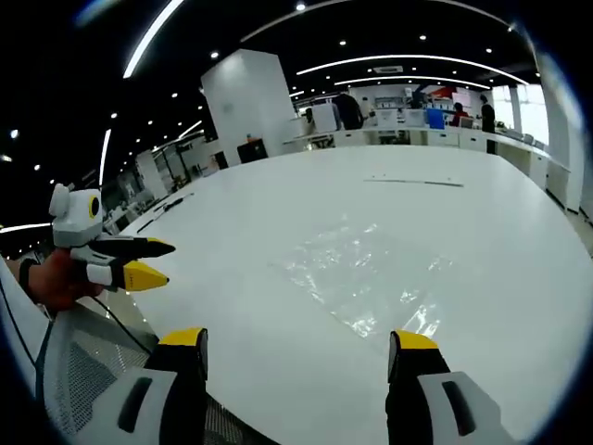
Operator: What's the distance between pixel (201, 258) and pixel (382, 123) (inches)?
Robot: The Euclidean distance from pixel (201, 258) to pixel (382, 123) measures 85 inches.
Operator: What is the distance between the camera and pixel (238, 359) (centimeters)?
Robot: From the viewpoint of this photo, pixel (238, 359) is 18 centimeters away.
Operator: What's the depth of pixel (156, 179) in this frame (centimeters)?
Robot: The camera is separated from pixel (156, 179) by 403 centimeters.
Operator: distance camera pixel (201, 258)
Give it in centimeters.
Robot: Pixel (201, 258) sits 38 centimeters from the camera.
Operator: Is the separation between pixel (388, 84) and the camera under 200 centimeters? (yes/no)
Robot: no
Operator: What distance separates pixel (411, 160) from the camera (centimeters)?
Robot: Relative to the camera, pixel (411, 160) sits at a depth of 61 centimeters.
